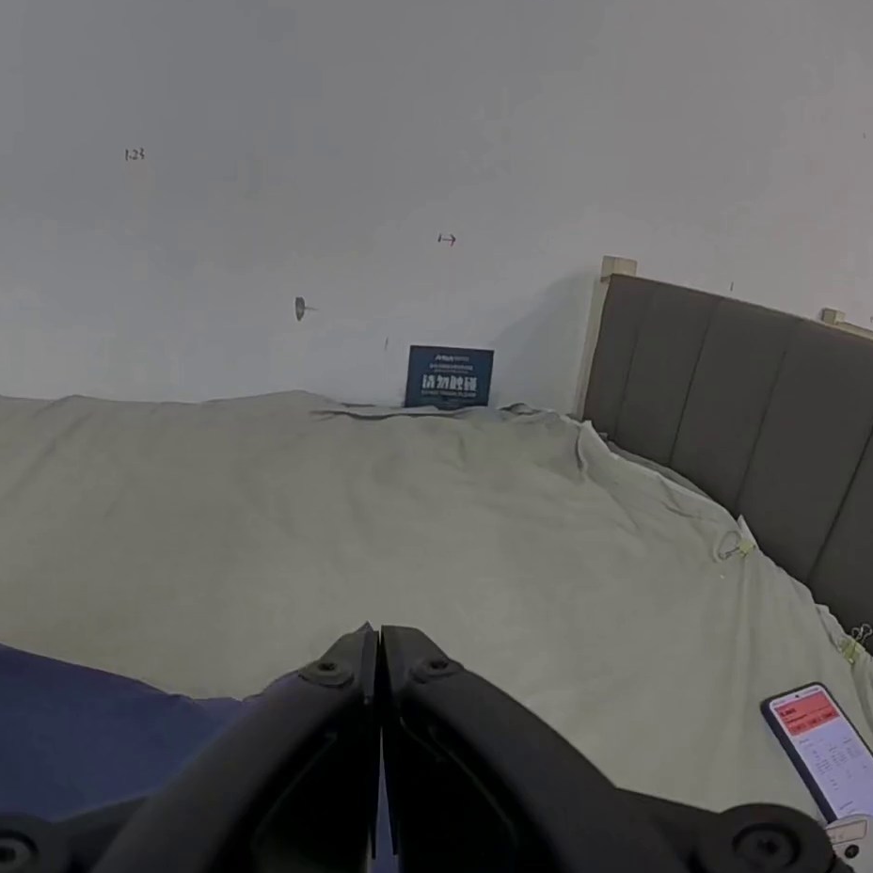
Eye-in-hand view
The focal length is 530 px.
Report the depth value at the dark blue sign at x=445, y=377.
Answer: 1084 millimetres
